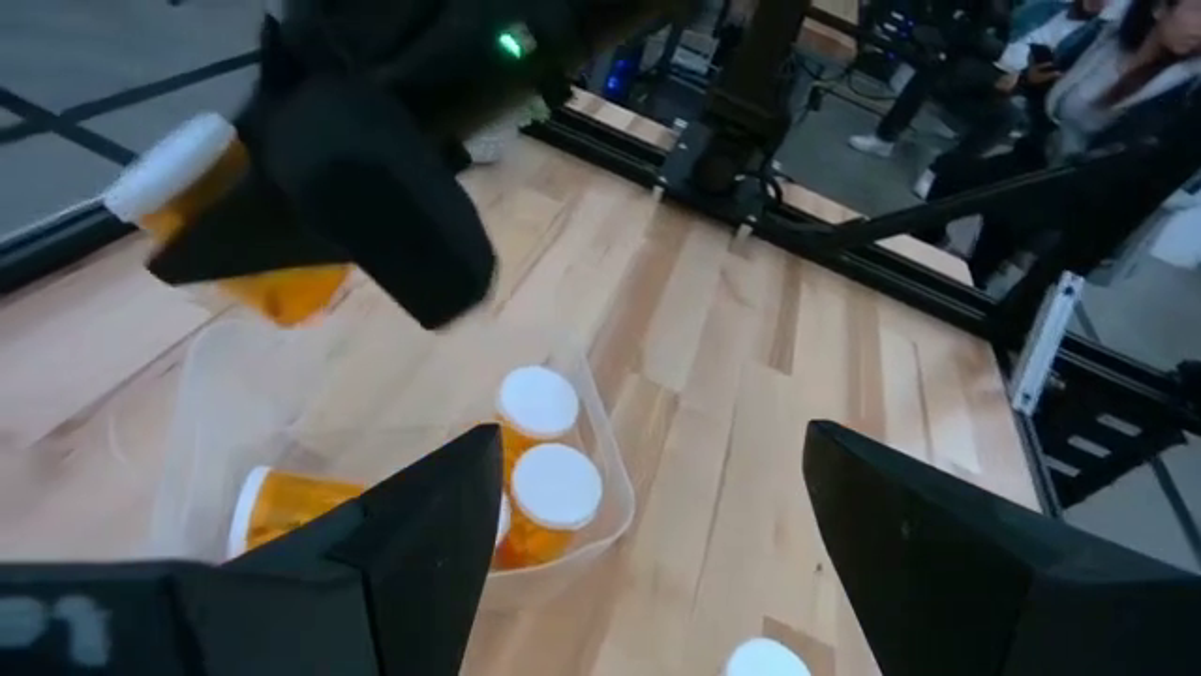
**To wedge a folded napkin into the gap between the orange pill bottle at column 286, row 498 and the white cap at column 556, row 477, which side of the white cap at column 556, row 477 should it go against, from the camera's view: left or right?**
left

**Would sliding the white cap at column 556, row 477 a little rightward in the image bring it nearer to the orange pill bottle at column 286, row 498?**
no

